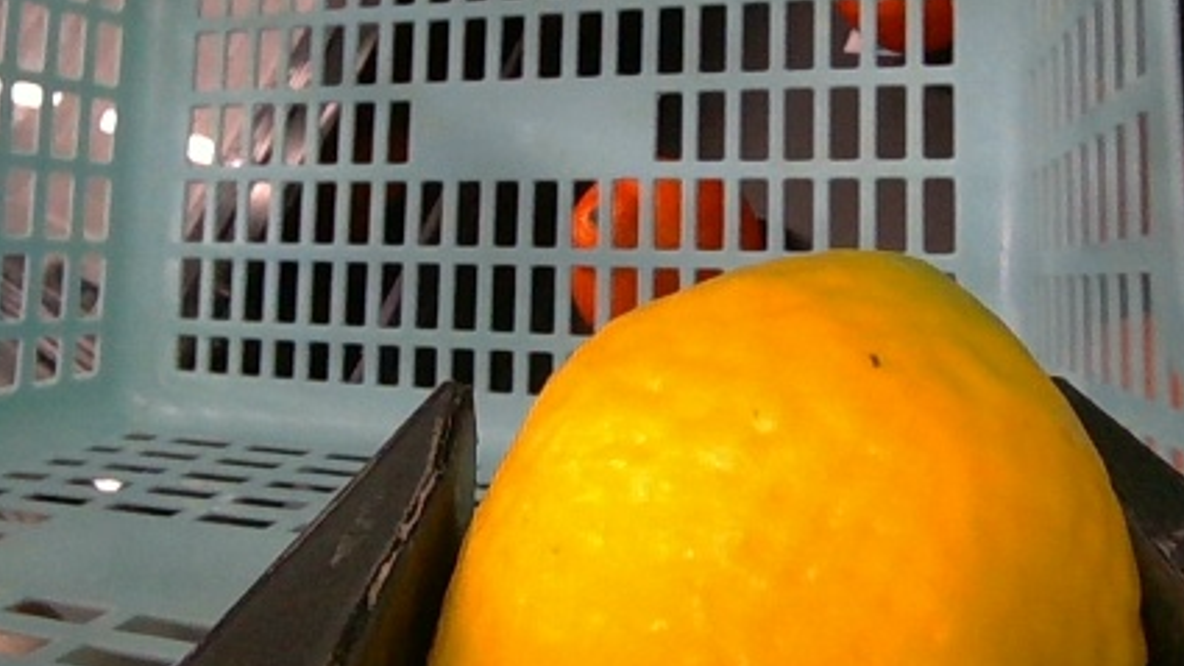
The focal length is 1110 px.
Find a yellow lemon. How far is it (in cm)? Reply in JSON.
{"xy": [789, 553], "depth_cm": 6.4}
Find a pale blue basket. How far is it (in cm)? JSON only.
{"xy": [597, 51], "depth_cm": 37.2}
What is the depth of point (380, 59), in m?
0.388
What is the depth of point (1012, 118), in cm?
32.3
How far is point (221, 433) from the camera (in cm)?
38.1
